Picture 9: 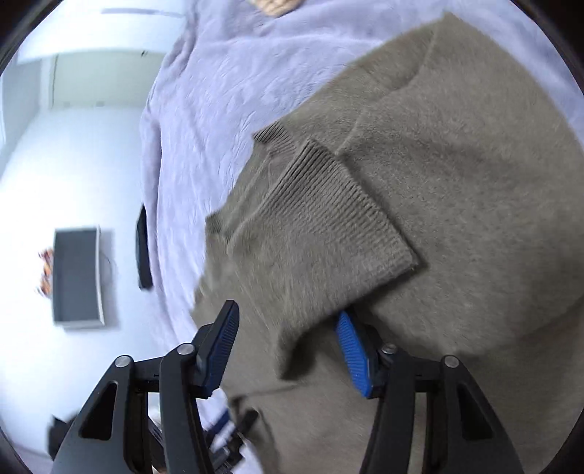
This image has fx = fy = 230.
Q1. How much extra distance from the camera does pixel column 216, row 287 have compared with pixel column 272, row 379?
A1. 2.7 inches

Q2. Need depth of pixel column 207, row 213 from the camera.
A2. 10.9 inches

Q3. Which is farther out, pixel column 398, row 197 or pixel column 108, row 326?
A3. pixel column 108, row 326

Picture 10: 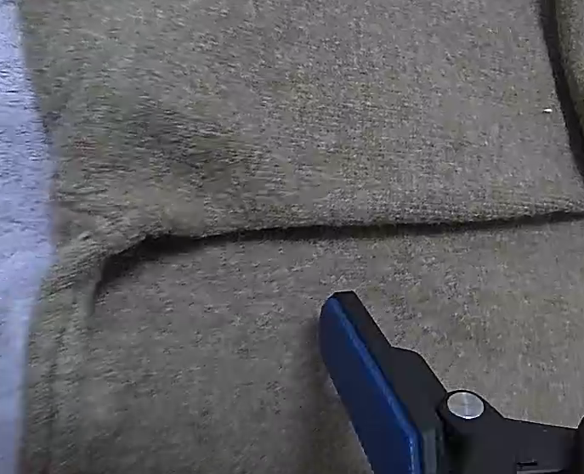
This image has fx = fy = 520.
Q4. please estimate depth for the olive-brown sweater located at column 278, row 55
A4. 5.6 inches

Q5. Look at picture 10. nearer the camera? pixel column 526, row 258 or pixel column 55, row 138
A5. pixel column 55, row 138

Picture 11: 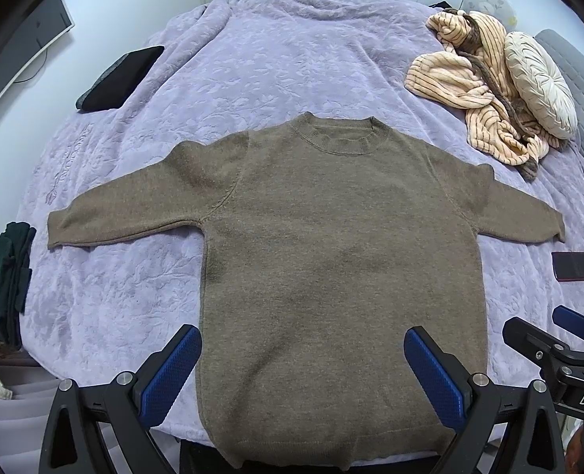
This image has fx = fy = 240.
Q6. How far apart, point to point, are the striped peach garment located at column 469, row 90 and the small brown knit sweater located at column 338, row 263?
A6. 22.8 inches

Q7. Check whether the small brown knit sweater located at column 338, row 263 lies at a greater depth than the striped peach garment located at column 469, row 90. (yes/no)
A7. no

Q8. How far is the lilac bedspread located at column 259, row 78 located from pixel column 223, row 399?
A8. 22.9 inches

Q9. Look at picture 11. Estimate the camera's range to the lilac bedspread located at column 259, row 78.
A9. 18.0 inches

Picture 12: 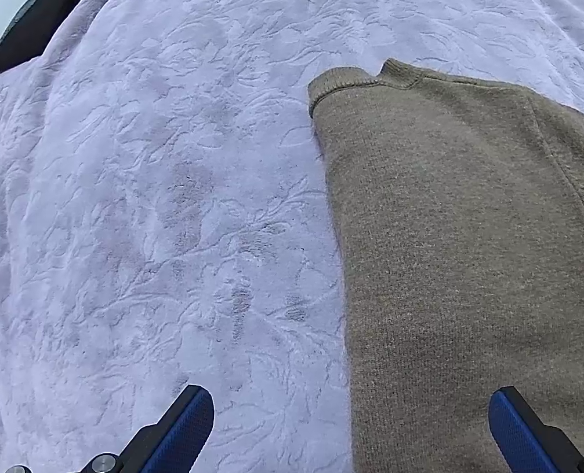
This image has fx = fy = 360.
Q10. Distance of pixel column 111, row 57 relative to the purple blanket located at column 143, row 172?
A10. 7.9 inches

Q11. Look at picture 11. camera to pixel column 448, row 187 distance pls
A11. 13.9 inches

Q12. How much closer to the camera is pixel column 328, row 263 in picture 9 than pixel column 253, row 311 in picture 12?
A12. 4.5 inches

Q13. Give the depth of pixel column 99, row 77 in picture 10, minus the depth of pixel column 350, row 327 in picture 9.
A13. 1.2 inches

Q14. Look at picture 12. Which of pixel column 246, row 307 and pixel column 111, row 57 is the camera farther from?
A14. pixel column 111, row 57

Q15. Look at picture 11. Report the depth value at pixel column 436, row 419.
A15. 8.2 inches

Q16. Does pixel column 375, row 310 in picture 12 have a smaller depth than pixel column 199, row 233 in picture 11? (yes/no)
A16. yes

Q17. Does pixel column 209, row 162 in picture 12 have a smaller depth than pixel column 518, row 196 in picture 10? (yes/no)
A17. no

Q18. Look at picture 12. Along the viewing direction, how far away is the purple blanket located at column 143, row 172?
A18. 11.2 inches

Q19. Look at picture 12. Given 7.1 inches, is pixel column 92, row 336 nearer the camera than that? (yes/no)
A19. no

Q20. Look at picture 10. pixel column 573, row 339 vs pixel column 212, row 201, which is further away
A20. pixel column 573, row 339

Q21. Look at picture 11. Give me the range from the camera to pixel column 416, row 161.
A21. 14.6 inches

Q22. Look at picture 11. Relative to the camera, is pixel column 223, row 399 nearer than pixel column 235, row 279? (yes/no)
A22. yes

